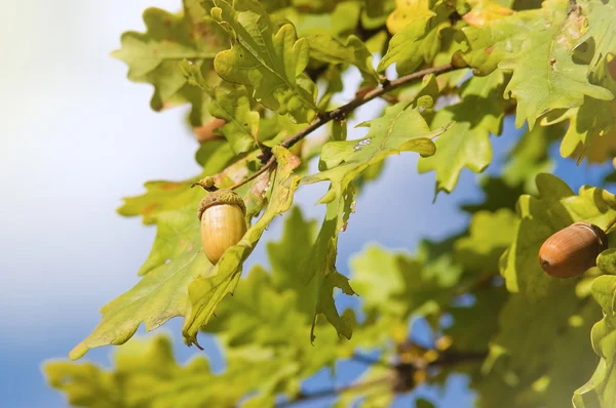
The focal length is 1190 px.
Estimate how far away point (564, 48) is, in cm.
45.5
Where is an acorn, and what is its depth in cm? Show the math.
Pixel: (221, 222)
Opposite edges: (214, 263), (227, 190)
Apparent size = sqrt((227 - 214)^2 + (263 - 190)^2) = 74 px
Real size: about 2.8 cm
Depth = focal length * real size / apparent size = 1190 * 2.8 / 74 = 45.0 cm
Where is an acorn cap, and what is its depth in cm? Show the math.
Pixel: (221, 200)
Opposite edges: (199, 204), (240, 198)
Apparent size = sqrt((240 - 199)^2 + (204 - 198)^2) = 41 px
Real size: about 1.6 cm
Depth = focal length * real size / apparent size = 1190 * 1.6 / 41 = 46.4 cm
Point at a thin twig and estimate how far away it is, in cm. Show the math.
Pixel: (346, 111)
Opposite edges: (231, 187), (449, 64)
Apparent size = sqrt((449 - 231)^2 + (187 - 64)^2) = 250 px
Real size: about 10.3 cm
Depth = focal length * real size / apparent size = 1190 * 10.3 / 250 = 49.0 cm
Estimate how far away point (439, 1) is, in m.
0.480
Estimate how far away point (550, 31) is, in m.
0.464
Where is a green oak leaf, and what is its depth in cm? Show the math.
Pixel: (237, 253)
Opposite edges: (184, 337), (297, 159)
Apparent size = sqrt((297 - 184)^2 + (337 - 159)^2) = 211 px
Real size: about 7.3 cm
Depth = focal length * real size / apparent size = 1190 * 7.3 / 211 = 41.2 cm
